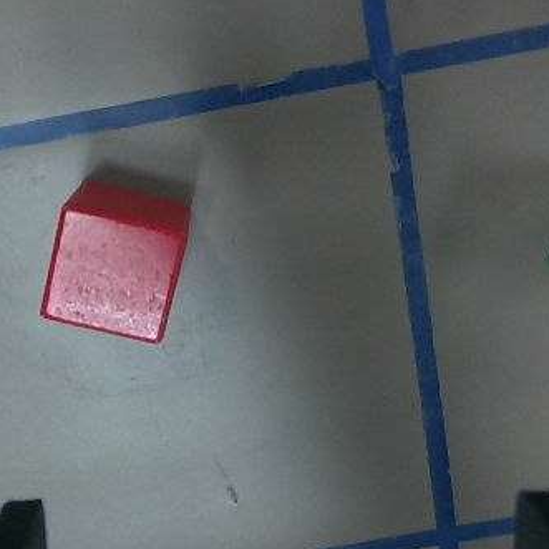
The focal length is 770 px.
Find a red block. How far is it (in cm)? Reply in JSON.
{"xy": [120, 238], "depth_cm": 29.2}
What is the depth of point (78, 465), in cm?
37.2
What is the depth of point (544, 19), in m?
0.319
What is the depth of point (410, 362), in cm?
36.1
